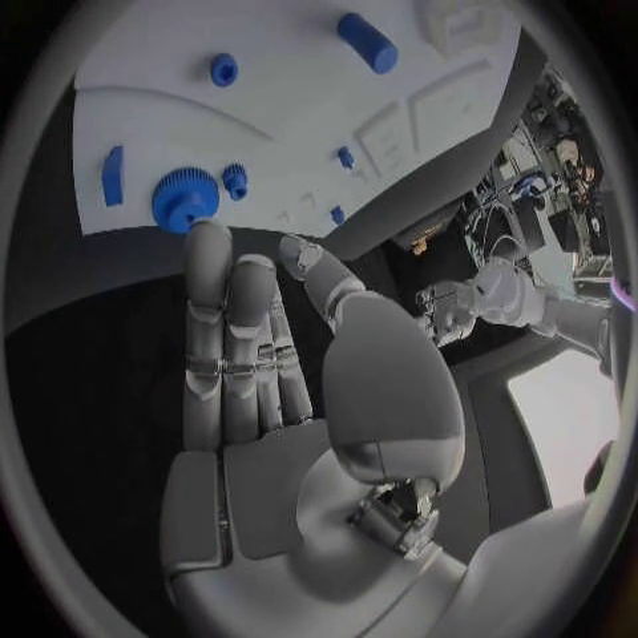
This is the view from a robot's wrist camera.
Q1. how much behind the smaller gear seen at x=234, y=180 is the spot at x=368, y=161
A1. about 7.0 centimetres

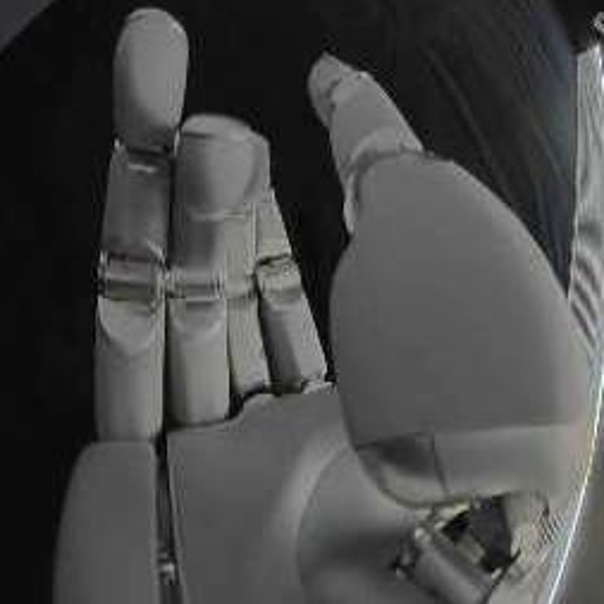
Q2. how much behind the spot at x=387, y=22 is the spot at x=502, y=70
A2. about 34.1 centimetres

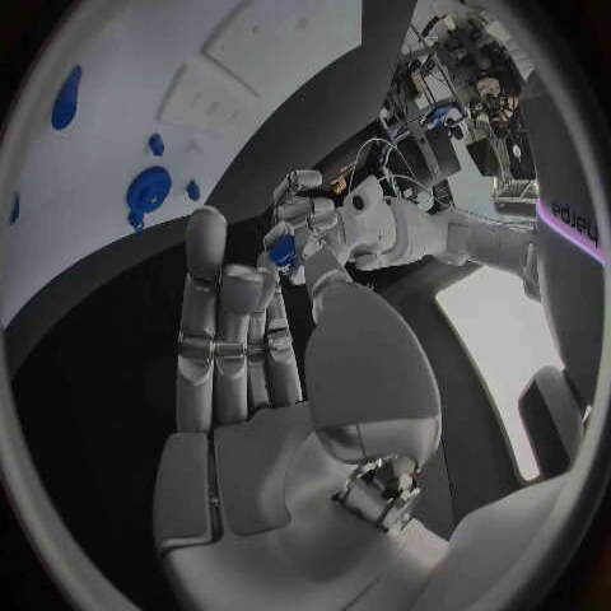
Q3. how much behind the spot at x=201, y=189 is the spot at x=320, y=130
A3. about 10.1 centimetres

